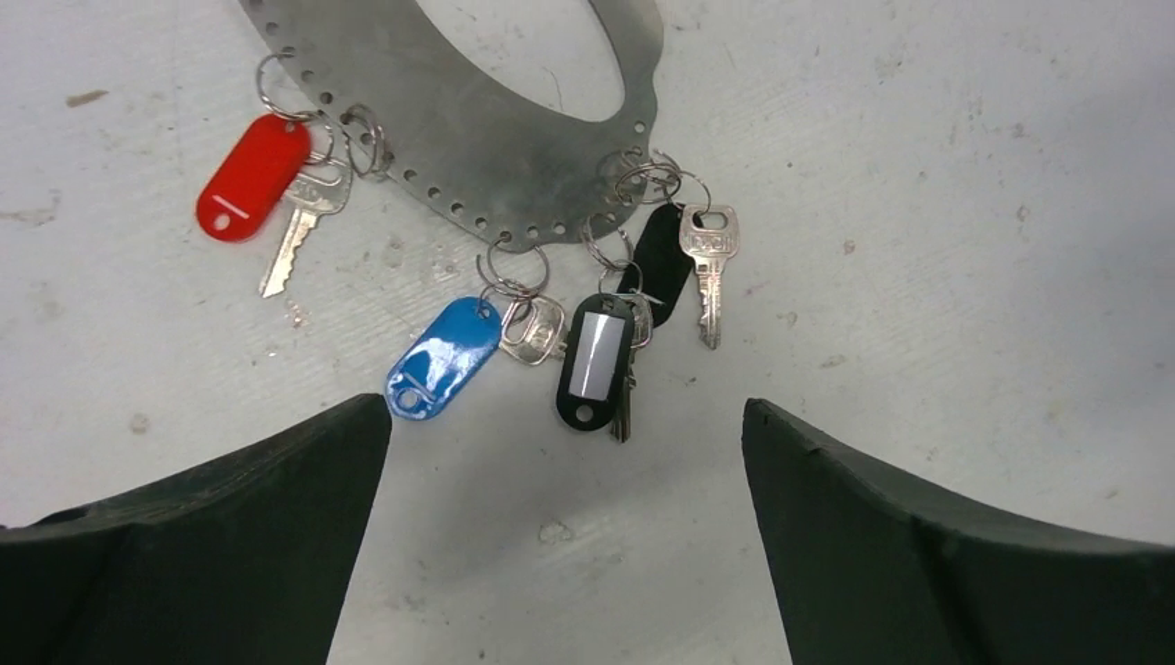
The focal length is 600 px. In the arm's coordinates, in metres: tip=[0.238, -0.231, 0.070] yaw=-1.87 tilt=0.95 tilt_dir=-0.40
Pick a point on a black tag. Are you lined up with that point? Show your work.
Black tag: pixel (667, 263)
Where the gripper would land if it went straight down: (544, 398)
Offset right in the picture ≈ 0.043 m
Offset up in the picture ≈ 0.049 m
Picture right, in the arm's axes = (cos(yaw), sin(yaw)) = (cos(-1.87), sin(-1.87)) = (-0.295, -0.956)
Picture up, in the arm's axes = (-sin(yaw), cos(yaw)) = (0.956, -0.295)
Move = offset right × picture right + offset up × picture up = 0.043 × (-0.295, -0.956) + 0.049 × (0.956, -0.295) = (0.034, -0.056) m
New position = tip + move = (0.238, -0.231) + (0.034, -0.056) = (0.272, -0.287) m
Length of the move = √(0.034² + (-0.056)²) = 0.066 m
Lined up (within 0.02 m)? 0.066 ≥ 0.02, so no
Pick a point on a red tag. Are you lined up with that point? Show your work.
Red tag: pixel (239, 200)
Where the gripper would land if it went straight down: (544, 398)
Offset right in the picture ≈ -0.104 m
Offset up in the picture ≈ 0.065 m
Picture right, in the arm's axes = (cos(yaw), sin(yaw)) = (cos(-1.87), sin(-1.87)) = (-0.295, -0.956)
Picture up, in the arm's axes = (-sin(yaw), cos(yaw)) = (0.956, -0.295)
Move = offset right × picture right + offset up × picture up = -0.104 × (-0.295, -0.956) + 0.065 × (0.956, -0.295) = (0.093, 0.080) m
New position = tip + move = (0.238, -0.231) + (0.093, 0.080) = (0.331, -0.151) m
Length of the move = √(0.093² + 0.080²) = 0.123 m
Lined up (within 0.02 m)? 0.123 ≥ 0.02, so no
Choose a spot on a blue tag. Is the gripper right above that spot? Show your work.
Blue tag: pixel (455, 347)
Where the gripper would land if it went straight down: (544, 398)
Offset right in the picture ≈ -0.032 m
Offset up in the picture ≈ 0.017 m
Picture right, in the arm's axes = (cos(yaw), sin(yaw)) = (cos(-1.87), sin(-1.87)) = (-0.295, -0.956)
Picture up, in the arm's axes = (-sin(yaw), cos(yaw)) = (0.956, -0.295)
Move = offset right × picture right + offset up × picture up = -0.032 × (-0.295, -0.956) + 0.017 × (0.956, -0.295) = (0.026, 0.026) m
New position = tip + move = (0.238, -0.231) + (0.026, 0.026) = (0.264, -0.205) m
Length of the move = √(0.026² + 0.026²) = 0.037 m
Lined up (within 0.02 m)? 0.037 ≥ 0.02, so no
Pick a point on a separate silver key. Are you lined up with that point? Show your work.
Separate silver key: pixel (707, 243)
Where the gripper would land if it went straight down: (544, 398)
Offset right in the picture ≈ 0.059 m
Offset up in the picture ≈ 0.057 m
Picture right, in the arm's axes = (cos(yaw), sin(yaw)) = (cos(-1.87), sin(-1.87)) = (-0.295, -0.956)
Picture up, in the arm's axes = (-sin(yaw), cos(yaw)) = (0.956, -0.295)
Move = offset right × picture right + offset up × picture up = 0.059 × (-0.295, -0.956) + 0.057 × (0.956, -0.295) = (0.037, -0.073) m
New position = tip + move = (0.238, -0.231) + (0.037, -0.073) = (0.275, -0.304) m
Length of the move = √(0.037² + (-0.073)²) = 0.082 m
Lined up (within 0.02 m)? 0.082 ≥ 0.02, so no
